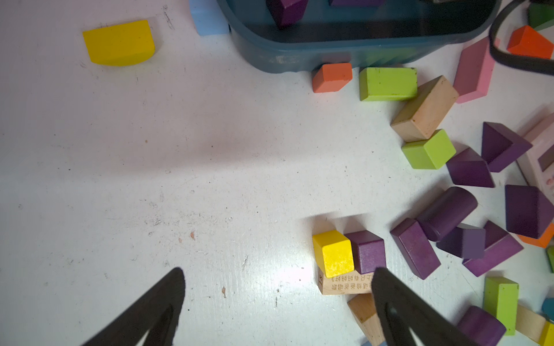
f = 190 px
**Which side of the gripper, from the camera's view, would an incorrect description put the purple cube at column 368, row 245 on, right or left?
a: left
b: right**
a

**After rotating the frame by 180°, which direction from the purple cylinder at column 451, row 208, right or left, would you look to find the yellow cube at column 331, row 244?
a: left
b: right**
b

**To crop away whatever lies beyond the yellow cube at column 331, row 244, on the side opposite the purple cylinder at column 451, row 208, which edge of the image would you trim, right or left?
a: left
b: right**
a

